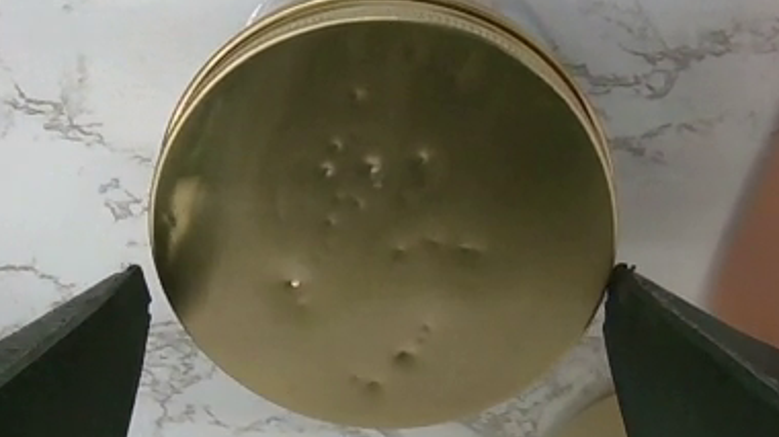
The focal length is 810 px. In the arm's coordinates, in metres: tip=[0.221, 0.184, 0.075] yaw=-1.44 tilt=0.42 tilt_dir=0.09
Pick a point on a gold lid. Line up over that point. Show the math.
Gold lid: at (386, 226)
Going straight down, the gripper lands at: (375, 294)
Offset right in the image ≈ 0.002 m
Offset up in the image ≈ 0.016 m
Image right, in the arm's axes = (cos(yaw), sin(yaw)) = (cos(-1.44), sin(-1.44)) = (0.130, -0.991)
Image up, in the arm's axes = (-sin(yaw), cos(yaw)) = (0.991, 0.130)
Move = offset right × image right + offset up × image up = 0.002 × (0.130, -0.991) + 0.016 × (0.991, 0.130) = (0.016, 0.000) m
New position = tip + move = (0.221, 0.184) + (0.016, 0.000) = (0.237, 0.184) m
Distance to move = √(0.016² + 0.000²) = 0.016 m
Lined up already (within 0.02 m)? 0.016 < 0.02, so yes
